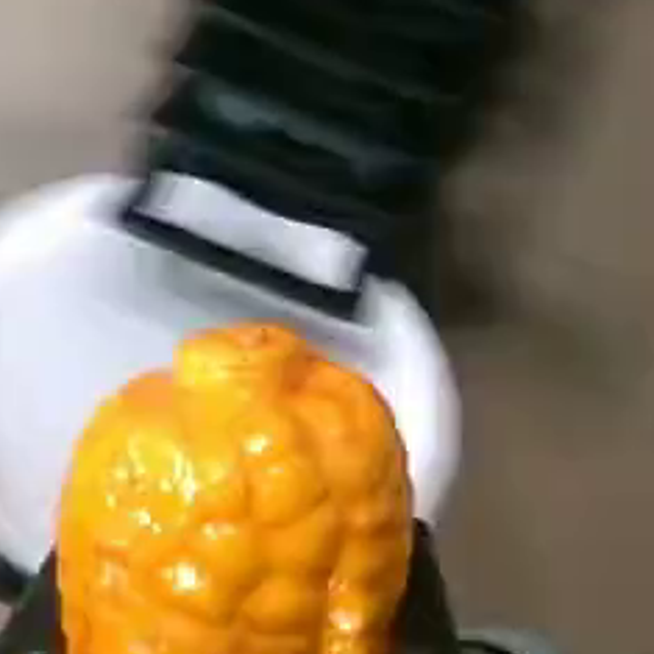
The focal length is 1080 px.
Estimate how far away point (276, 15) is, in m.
0.401
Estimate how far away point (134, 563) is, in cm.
11.4
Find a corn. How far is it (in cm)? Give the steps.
Location: (235, 510)
Opposite edges: (62, 588), (402, 588)
Size in pixels = 402 - 62 = 340 px
Real size ~ 3.8 cm
Depth = focal length * real size / size in pixels = 1080 * 3.8 / 340 = 12.1 cm
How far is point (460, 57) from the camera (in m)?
0.404
